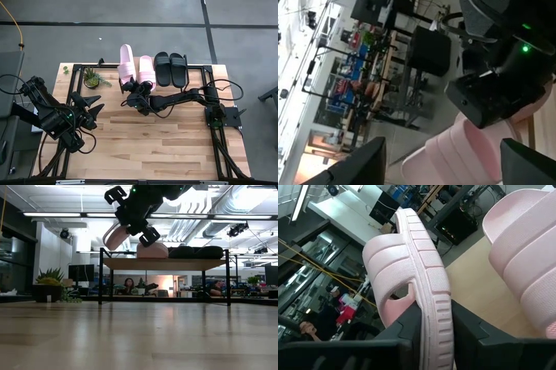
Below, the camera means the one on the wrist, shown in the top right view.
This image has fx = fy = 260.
Tell me which way, left or right, the TCP should go for the held pink slide located at (x=458, y=156).
right
Along the gripper's own up/down axis, how far is the held pink slide located at (x=458, y=156) from the gripper's pointing line in centimetres? A rough figure will do.
12 down
How much further along its pointing direction must the tool tip go to reach the level of the held pink slide located at (x=458, y=156) in centimetres? A rough figure will do.
20
